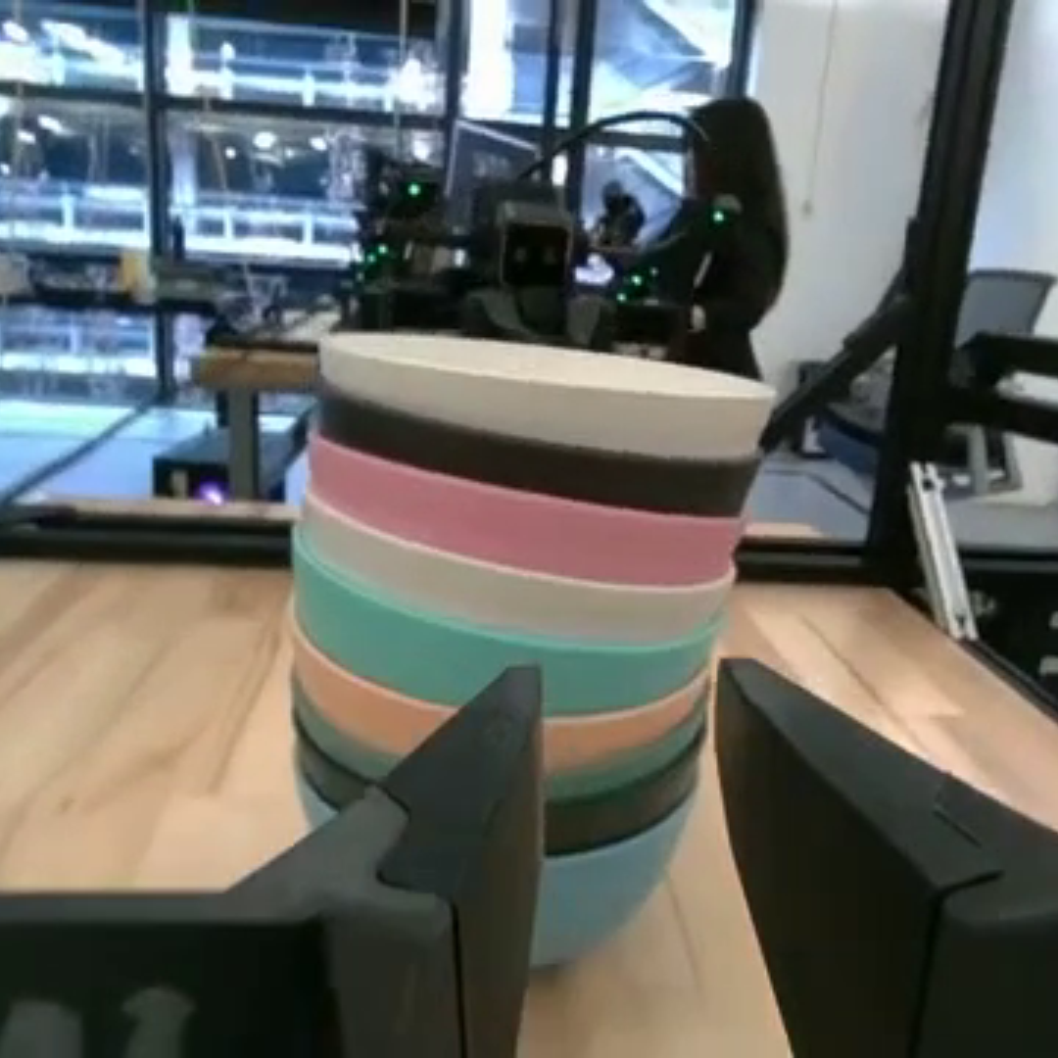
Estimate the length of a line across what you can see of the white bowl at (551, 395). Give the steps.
Actual span ≈ 12.1 cm
Opposite edges: (321, 368), (762, 421)
Span in pixels = √((762 − 321)² + (421 − 368)²) = 444 px
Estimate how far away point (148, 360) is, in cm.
485.3
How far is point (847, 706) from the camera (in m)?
0.579
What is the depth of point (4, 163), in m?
4.518
